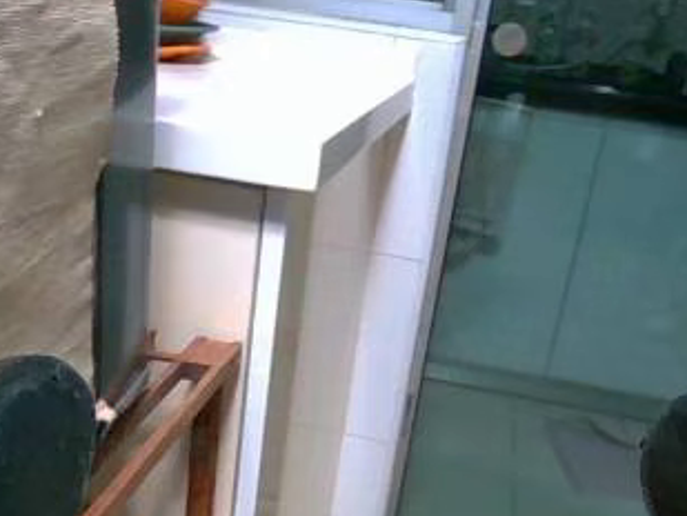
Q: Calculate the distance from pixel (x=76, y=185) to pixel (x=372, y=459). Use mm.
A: 811
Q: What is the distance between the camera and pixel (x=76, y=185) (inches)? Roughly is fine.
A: 16
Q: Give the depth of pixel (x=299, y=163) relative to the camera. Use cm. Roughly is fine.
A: 61
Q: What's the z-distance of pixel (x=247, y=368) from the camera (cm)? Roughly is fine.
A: 68
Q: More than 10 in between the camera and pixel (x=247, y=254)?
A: yep
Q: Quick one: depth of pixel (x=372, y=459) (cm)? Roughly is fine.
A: 114
